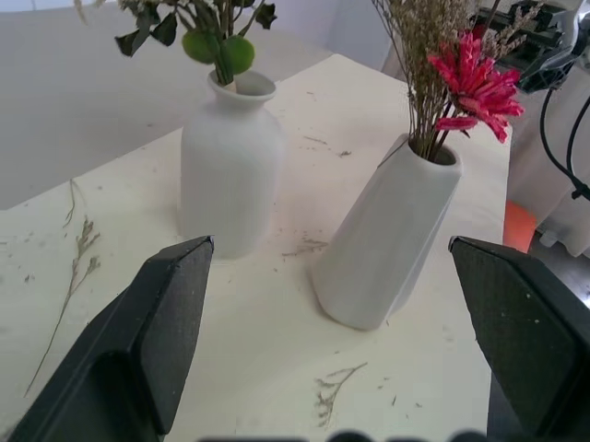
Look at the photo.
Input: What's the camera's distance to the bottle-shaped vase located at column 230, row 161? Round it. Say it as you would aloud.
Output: twenty-four centimetres
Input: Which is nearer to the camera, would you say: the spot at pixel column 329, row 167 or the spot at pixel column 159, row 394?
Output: the spot at pixel column 159, row 394
